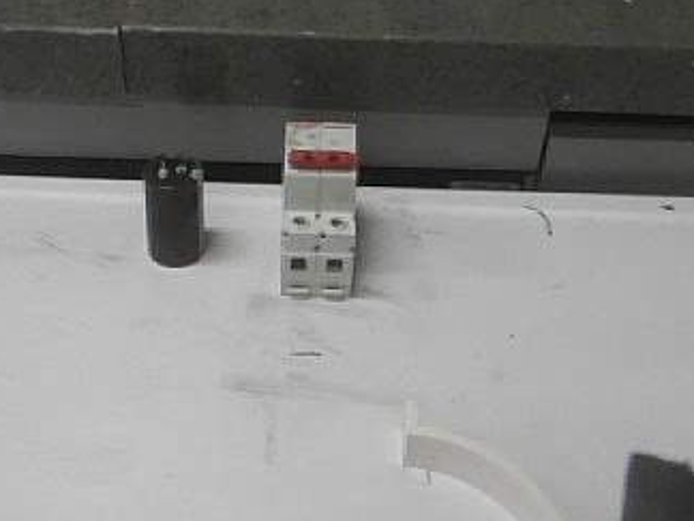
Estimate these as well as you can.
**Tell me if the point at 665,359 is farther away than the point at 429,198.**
No

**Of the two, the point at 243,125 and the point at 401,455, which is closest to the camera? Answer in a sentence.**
That's the point at 401,455.

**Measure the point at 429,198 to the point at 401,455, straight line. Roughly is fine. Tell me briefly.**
Roughly 18cm in a straight line.

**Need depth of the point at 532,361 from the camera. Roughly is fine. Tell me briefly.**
Roughly 50cm from the viewpoint.

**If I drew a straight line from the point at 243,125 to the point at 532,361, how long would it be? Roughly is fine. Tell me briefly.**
Just about 20cm.

